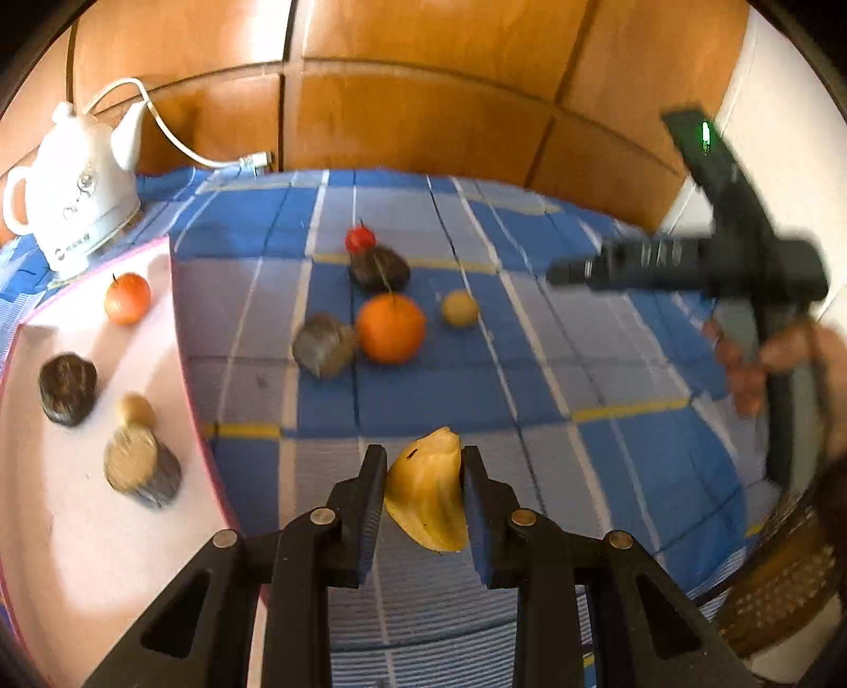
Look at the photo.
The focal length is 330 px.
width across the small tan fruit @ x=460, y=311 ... 2.6 centimeters
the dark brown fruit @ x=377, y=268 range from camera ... 22.4 centimeters
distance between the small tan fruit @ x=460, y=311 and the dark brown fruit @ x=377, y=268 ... 6.6 centimeters
